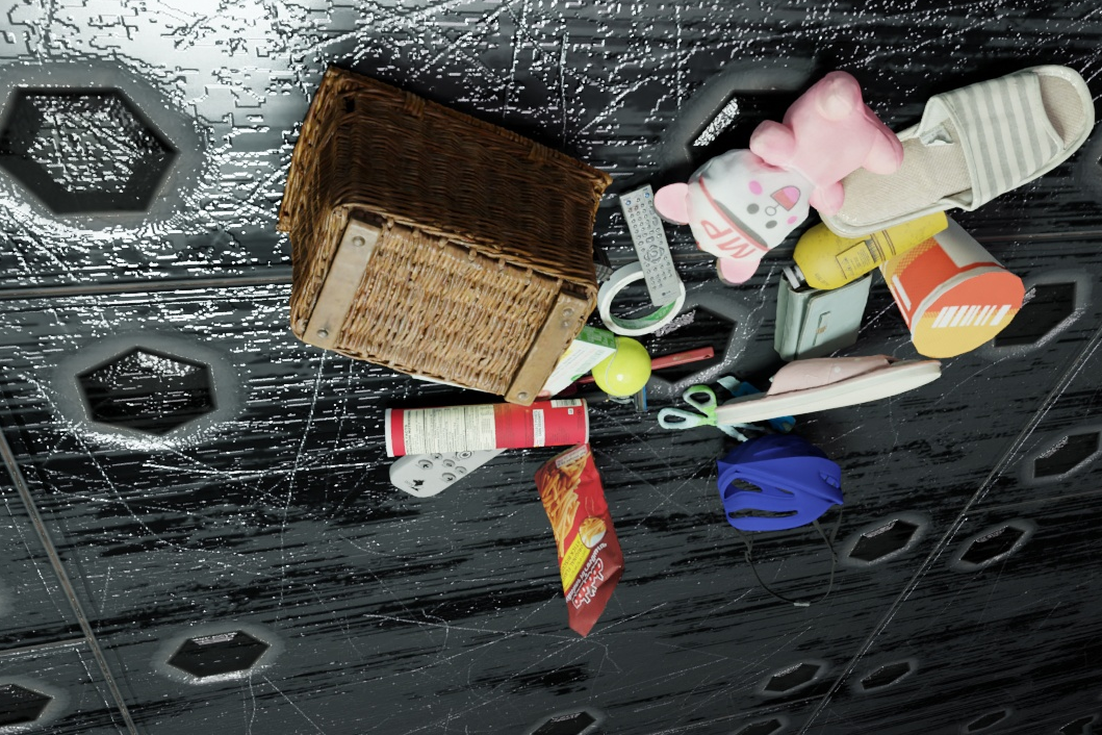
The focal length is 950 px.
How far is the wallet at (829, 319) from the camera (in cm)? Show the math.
Opposite edges: (776, 302), (867, 302)
Real size across the line of sight ≈ 10.4 cm
Size in the image = 867 − 776 = 91 px
Distance = focal length × real size ÷ size in the image = 950 × 10.4 ÷ 91 = 108.6 cm
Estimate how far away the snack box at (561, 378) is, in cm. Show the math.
Opposite edges: (429, 382), (609, 331)
Real size across the line of sight ≈ 19.2 cm
Size in the image = √((609 − 429)² + (382 − 331)²) = 187 px
Distance = focal length × real size ÷ size in the image = 950 × 19.2 ÷ 187 = 97.5 cm
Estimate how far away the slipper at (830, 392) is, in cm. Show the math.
Opposite edges: (716, 418), (941, 369)
Real size across the line of sight ≈ 26.9 cm
Size in the image = √((941 − 716)² + (418 − 369)²) = 230 px
Distance = focal length × real size ÷ size in the image = 950 × 26.9 ÷ 230 = 111.1 cm
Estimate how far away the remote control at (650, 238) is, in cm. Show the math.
Opposite edges: (633, 190), (669, 303)
Real size across the line of sight ≈ 11.7 cm
Size in the image = √((669 − 633)² + (303 − 190)²) = 119 px
Distance = focal length × real size ÷ size in the image = 950 × 11.7 ÷ 119 = 93.4 cm
